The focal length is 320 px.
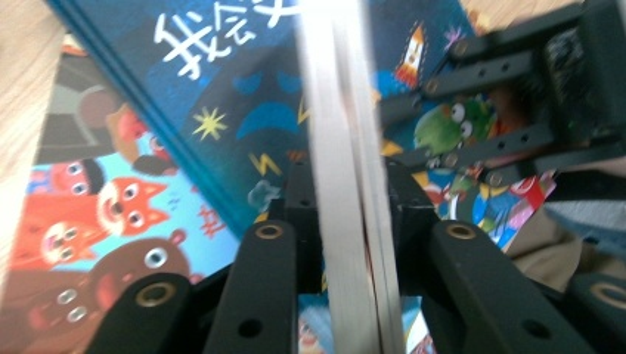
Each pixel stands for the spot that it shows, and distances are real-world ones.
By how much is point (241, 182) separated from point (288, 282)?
0.120 meters

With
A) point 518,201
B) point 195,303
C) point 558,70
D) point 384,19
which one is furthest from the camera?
point 518,201

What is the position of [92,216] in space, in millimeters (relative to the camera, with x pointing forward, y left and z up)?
(156, 109, -19)

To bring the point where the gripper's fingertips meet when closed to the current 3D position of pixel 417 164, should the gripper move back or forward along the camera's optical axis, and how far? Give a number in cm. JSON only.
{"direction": "forward", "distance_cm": 5.9}

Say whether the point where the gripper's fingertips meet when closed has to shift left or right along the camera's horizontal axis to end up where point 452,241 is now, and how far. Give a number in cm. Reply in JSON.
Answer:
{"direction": "right", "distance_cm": 2.1}

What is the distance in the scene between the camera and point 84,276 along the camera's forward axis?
15.5 cm

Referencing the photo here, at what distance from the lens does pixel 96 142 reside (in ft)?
0.515

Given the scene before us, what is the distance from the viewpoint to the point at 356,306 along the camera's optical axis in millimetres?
71

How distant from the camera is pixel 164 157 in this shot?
0.549ft

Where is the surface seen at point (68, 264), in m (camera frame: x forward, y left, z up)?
(0.153, 0.118, -0.042)

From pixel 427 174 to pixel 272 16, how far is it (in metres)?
0.137

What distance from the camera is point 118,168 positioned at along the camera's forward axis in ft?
0.526

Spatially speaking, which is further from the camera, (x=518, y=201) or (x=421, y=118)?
(x=518, y=201)

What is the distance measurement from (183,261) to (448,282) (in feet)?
0.477

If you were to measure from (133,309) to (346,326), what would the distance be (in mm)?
43

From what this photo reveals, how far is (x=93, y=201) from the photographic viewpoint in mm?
157

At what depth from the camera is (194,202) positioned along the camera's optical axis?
17.2cm

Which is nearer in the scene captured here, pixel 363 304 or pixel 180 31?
pixel 363 304

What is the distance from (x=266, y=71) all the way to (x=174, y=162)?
0.070 meters

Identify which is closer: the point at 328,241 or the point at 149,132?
the point at 328,241

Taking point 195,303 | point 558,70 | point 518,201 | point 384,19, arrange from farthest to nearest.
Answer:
point 518,201, point 384,19, point 558,70, point 195,303

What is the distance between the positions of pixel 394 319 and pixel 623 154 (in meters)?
0.144

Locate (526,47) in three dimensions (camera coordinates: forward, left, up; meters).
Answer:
(0.157, -0.105, 0.064)

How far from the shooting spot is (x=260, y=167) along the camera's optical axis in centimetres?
17.6

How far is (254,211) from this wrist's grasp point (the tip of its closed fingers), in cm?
7.8

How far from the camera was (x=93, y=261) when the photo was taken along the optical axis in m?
0.157

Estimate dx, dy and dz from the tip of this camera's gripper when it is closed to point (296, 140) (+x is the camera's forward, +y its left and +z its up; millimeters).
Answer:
(72, 20, 23)
